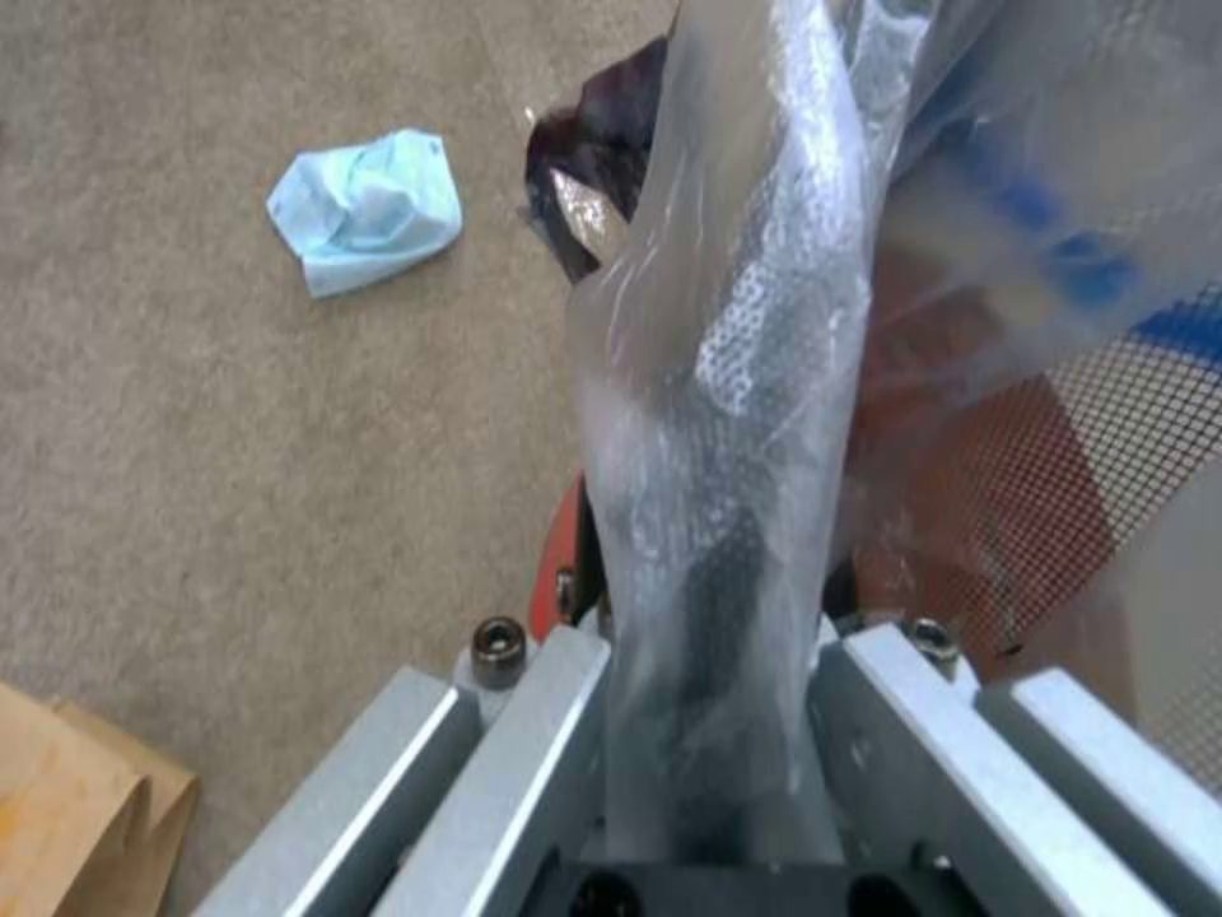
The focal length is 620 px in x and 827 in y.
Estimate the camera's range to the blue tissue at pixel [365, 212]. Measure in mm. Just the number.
405

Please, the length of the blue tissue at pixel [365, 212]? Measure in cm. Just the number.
12.3

